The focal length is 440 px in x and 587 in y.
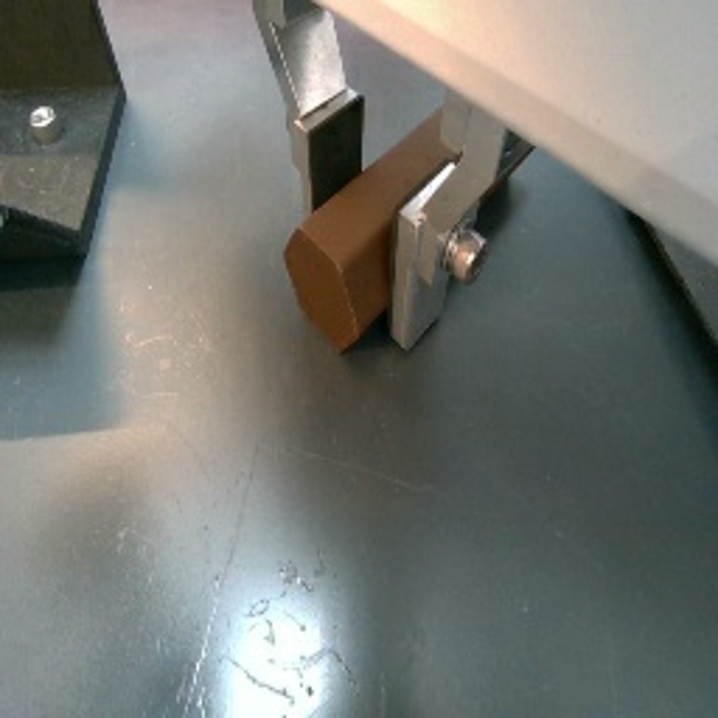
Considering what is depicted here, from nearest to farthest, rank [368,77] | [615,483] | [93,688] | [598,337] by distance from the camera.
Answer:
[93,688] < [615,483] < [598,337] < [368,77]

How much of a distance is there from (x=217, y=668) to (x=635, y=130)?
111mm

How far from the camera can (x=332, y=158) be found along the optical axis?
0.467 ft

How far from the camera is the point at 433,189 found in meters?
0.12

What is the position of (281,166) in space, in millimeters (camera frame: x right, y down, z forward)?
(-28, -59, 179)

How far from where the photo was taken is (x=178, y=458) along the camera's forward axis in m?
0.12

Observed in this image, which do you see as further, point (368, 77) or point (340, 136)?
point (368, 77)

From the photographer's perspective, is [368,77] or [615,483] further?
[368,77]

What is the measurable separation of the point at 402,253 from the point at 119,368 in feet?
0.30

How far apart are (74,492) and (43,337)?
0.05 m

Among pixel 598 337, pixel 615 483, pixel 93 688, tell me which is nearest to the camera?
pixel 93 688

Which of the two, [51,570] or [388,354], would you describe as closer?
[51,570]

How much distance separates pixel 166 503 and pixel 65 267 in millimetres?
82

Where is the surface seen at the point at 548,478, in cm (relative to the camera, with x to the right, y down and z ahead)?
(5.5, 2.5, 12.2)

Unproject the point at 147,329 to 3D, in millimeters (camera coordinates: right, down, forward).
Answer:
(-66, -7, 142)

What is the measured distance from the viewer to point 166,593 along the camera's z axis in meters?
0.11

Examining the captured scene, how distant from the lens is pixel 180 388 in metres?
0.13

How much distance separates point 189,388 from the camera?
0.13 meters

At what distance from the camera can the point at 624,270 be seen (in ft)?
0.52

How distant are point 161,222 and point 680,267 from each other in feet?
0.60

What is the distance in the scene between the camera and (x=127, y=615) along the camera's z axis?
0.343 feet

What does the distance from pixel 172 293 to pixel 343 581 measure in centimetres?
9.2

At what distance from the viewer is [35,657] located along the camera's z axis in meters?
0.10
